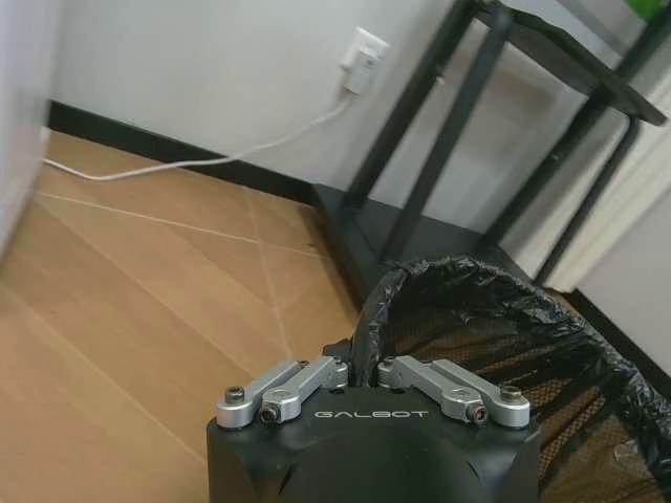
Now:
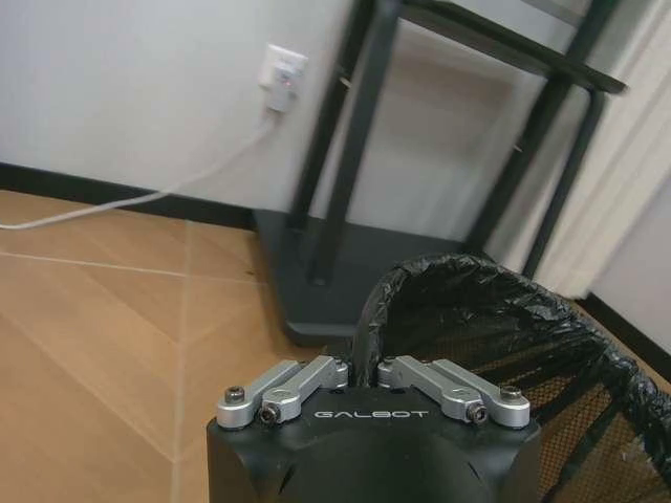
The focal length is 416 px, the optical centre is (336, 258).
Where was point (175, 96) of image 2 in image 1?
[260, 66]
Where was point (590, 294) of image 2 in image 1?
[575, 289]
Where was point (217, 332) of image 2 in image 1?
[300, 300]
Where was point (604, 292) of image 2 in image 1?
[588, 288]
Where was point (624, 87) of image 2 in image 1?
[665, 120]
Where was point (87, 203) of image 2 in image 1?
[157, 160]
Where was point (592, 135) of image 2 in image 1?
[624, 156]
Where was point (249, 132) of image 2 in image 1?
[319, 109]
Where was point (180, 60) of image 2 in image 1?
[273, 31]
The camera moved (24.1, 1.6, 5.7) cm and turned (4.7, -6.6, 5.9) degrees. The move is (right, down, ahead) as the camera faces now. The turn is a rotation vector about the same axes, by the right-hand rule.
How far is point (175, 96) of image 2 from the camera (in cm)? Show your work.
Match in image 1: (260, 66)
Lens distortion: small
With the camera's turn undone = (260, 66) rotated by (-4.7, 6.6, -5.9) degrees = (294, 115)
Parallax in x = 294 - 175 = 119 px
Pixels from centre = 294 - 336 = -42 px
Depth = (focal length * move right - pixels from centre * move ahead) / parallax = (416 * 24.1 - (-42) * 5.7) / 119 = (10025.6 - (-239.4)) / 119 = 10265 / 119 = 86.3 cm
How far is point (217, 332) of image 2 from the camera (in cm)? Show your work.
Match in image 1: (300, 300)
Lens distortion: small
With the camera's turn undone = (300, 300) rotated by (-4.7, 6.6, -5.9) degrees = (354, 336)
Parallax in x = 354 - 217 = 137 px
Pixels from centre = 354 - 336 = 18 px
Depth = (focal length * move right - pixels from centre * move ahead) / parallax = (416 * 24.1 - 18 * 5.7) / 137 = (10025.6 - 102.6) / 137 = 9923 / 137 = 72.4 cm
